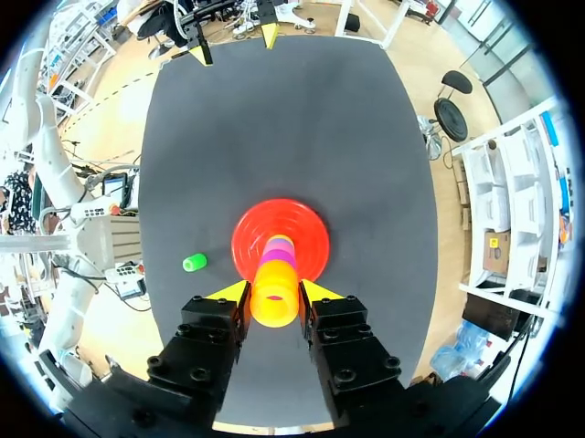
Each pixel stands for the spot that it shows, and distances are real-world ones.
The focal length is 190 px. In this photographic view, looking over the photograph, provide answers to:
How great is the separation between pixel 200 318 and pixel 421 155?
0.47m

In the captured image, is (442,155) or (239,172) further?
(442,155)

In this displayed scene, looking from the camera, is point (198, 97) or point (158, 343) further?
point (158, 343)

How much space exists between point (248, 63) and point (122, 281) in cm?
68.7

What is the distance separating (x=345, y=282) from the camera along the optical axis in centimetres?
33.2

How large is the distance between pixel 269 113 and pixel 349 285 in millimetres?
373

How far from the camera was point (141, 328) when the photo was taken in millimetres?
1058

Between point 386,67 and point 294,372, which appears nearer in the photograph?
point 294,372

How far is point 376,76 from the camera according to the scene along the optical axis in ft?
1.15

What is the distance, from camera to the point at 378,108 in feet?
1.13

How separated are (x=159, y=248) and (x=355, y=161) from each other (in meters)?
0.44

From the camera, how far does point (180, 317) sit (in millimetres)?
342

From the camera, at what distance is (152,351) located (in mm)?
1070

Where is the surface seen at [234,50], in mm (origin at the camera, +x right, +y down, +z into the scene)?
(-126, -438, 370)

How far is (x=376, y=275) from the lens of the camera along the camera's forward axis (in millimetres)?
330

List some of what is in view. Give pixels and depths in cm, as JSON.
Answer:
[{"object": "orange cylinder", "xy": [275, 296], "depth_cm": 8.2}, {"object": "green cylinder", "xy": [194, 263], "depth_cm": 29.9}]

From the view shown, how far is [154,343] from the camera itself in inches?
41.80

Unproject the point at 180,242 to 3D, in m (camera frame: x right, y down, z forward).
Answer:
(-0.204, 0.059, 0.351)
